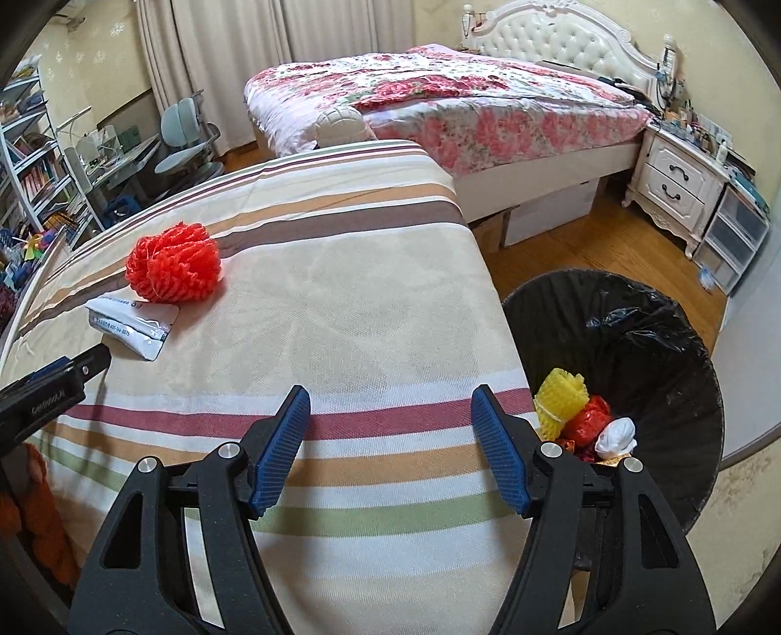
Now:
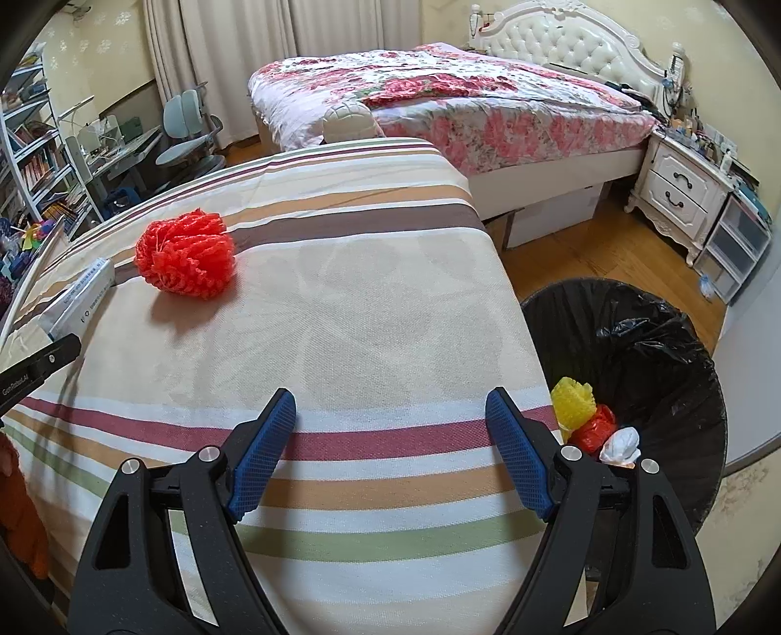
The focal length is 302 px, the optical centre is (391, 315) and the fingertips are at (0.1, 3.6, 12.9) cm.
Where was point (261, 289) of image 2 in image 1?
[253, 287]
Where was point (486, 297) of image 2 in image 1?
[464, 287]
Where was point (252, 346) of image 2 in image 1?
[244, 337]
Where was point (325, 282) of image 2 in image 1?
[312, 278]
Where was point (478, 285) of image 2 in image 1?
[456, 276]
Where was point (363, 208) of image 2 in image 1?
[351, 209]
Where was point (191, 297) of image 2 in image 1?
[186, 298]
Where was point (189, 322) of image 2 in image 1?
[186, 319]
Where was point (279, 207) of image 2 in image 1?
[272, 210]
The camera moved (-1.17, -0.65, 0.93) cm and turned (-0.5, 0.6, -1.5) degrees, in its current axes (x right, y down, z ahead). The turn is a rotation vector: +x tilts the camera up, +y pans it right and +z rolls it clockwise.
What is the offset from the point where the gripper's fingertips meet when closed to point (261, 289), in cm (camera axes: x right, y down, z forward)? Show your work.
Same point in image 1: (253, 287)
Lens distortion: too large to triangulate
Depth by eye ≈ 16.2 cm
Right of the camera ≈ -7.5 cm
Down from the camera ≈ -1.5 cm
Offset = (right, down, depth) - fingertips = (-7.5, -1.5, 16.2) - (0.1, 3.6, 12.9) = (-7.6, -5.1, 3.3) cm
If I closed now, would that point be between the fingertips? no
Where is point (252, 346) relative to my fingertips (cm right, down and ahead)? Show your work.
Same point in image 1: (244, 337)
Lens distortion: too large to triangulate
Depth by eye ≈ 13.9 cm
Right of the camera ≈ -7.0 cm
Down from the camera ≈ 1.5 cm
Offset = (right, down, depth) - fingertips = (-7.0, 1.5, 13.9) - (0.1, 3.6, 12.9) = (-7.1, -2.1, 1.0) cm
If I closed now, would that point be between the fingertips? no
